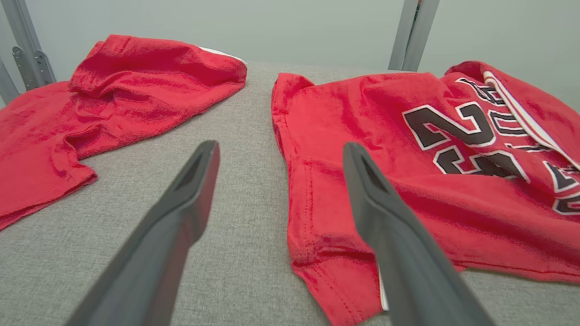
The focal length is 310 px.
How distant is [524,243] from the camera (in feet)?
0.70

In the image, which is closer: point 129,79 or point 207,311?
point 207,311

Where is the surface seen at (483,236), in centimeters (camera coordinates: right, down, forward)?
(13.0, 4.9, 21.7)

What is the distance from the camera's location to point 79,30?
75.4 cm

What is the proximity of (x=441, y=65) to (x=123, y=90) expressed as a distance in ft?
2.45

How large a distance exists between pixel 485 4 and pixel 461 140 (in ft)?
1.96

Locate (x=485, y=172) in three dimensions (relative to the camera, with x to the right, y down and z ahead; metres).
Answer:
(0.172, 0.008, 0.281)

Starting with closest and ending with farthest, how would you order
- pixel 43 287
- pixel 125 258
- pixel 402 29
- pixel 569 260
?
pixel 125 258 → pixel 43 287 → pixel 569 260 → pixel 402 29

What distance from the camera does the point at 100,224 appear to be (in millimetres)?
224

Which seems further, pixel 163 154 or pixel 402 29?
pixel 402 29

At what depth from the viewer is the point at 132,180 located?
25.6cm

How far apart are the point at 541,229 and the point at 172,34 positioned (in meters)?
0.81

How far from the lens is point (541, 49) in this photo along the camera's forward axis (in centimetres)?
73.5

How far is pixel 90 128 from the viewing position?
27.4cm

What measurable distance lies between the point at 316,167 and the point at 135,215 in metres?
0.14

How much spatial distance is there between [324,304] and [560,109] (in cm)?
30.0

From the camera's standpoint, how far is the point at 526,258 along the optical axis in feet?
0.70

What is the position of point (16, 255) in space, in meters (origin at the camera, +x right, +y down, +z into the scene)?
(-0.190, 0.065, 0.202)

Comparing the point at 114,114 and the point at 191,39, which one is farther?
the point at 191,39

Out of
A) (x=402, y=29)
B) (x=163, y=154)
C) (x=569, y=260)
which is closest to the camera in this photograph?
(x=569, y=260)

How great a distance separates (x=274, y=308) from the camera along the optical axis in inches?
7.62

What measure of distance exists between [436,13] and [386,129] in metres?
0.56

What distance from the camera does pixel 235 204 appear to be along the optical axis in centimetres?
24.3
